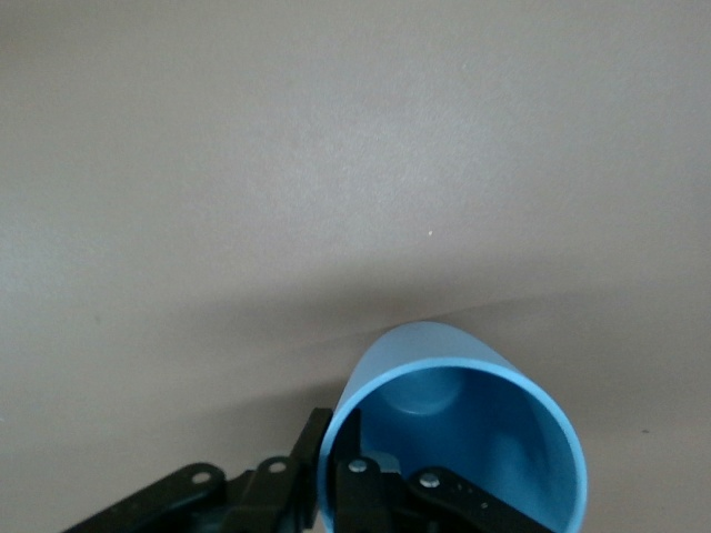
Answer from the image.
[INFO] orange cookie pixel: not found
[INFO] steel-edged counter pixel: no steel-edged counter in this image
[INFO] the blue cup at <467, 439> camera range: 203 millimeters
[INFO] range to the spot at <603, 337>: 220 millimeters
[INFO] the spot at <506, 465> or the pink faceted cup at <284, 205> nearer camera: not in this picture
